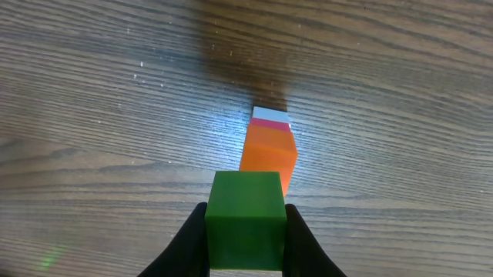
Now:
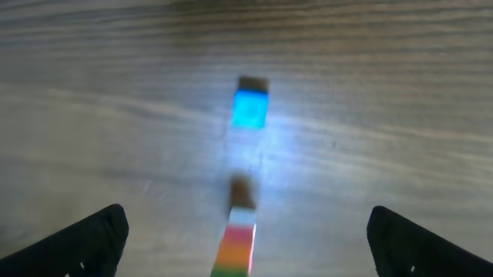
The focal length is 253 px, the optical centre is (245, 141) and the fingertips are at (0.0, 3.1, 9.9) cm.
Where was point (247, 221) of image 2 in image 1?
[279, 119]
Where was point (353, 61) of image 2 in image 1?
out of view
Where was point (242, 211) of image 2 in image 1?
[269, 111]
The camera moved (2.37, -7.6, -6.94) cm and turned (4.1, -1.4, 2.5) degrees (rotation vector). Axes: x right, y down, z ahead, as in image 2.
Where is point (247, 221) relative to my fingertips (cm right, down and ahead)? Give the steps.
In image 1: (279, 119)
Lens distortion: small
Without the rotation = (279, 119) rotated by (-4.1, 1.4, -2.5) degrees = (285, 136)
Disparity in y = 136 - 221 = -85 px
Pixels from centre = 136 - 141 = -5 px
Depth = (focal length × move down - pixels from centre × move ahead) / disparity = (253 × (-7.6) - (-5) × (-6.94)) / (-85) = (-1922.8 - 34.7) / (-85) = -1957.5 / (-85) = 23.0 cm
Right of the camera = (x - centre x) × depth / focal length = (247 - 245) × 23.0 / 253 = 0.2 cm
Down from the camera = (y - centre y) × depth / focal length = (221 - 141) × 23.0 / 253 = 7.3 cm
Offset = (right, down, depth) - fingertips = (0.2, 7.3, 23.0) - (0.0, 3.1, 9.9) = (0.2, 4.2, 13.1) cm
Would closing now pinch that exact spot? no
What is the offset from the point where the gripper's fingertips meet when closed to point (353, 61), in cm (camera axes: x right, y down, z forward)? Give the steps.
In image 1: out of view, so can't triangulate
Estimated depth ≈ 21.5 cm
Right of the camera ≈ 9.3 cm
Down from the camera ≈ -6.9 cm
Offset = (right, down, depth) - fingertips = (9.3, -6.9, 21.5) - (0.0, 3.1, 9.9) = (9.3, -10.0, 11.6) cm
Would closing now pinch that exact spot? no
